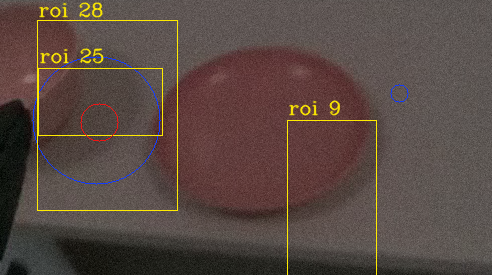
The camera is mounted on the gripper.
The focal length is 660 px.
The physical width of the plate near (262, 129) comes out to 6.7in.
